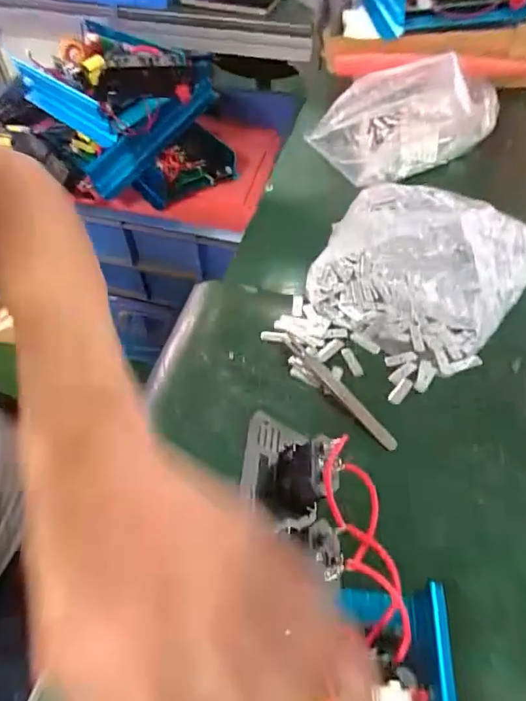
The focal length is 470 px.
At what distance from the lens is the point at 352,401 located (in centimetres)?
35.7

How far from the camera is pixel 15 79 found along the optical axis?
37.10 inches

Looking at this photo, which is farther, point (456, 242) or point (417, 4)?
point (417, 4)

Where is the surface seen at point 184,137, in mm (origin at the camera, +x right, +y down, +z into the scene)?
(-126, -342, 737)

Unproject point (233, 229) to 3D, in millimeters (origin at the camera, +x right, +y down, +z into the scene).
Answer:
(-44, -176, 672)

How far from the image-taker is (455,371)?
1.217ft

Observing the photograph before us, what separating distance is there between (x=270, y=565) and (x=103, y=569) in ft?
0.202

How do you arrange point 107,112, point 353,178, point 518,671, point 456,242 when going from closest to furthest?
point 518,671
point 456,242
point 353,178
point 107,112

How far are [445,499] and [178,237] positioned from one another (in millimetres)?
522

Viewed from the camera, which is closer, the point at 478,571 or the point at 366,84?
the point at 478,571

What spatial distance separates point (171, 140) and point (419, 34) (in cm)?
37.3

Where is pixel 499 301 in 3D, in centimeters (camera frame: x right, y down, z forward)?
(19.9, -4.3, 40.7)

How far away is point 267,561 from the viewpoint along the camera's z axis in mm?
180

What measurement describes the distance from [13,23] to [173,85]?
1.631 ft

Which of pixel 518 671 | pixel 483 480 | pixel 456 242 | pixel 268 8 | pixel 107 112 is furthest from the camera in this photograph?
pixel 268 8

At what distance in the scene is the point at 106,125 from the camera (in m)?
0.597

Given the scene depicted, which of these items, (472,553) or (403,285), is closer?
(472,553)

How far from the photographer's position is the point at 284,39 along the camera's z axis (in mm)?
783

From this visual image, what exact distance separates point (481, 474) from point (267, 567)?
0.205m

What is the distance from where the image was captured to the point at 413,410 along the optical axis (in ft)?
1.170

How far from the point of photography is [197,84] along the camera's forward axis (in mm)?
636

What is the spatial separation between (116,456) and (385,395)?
223mm

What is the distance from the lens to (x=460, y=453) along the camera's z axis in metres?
0.336
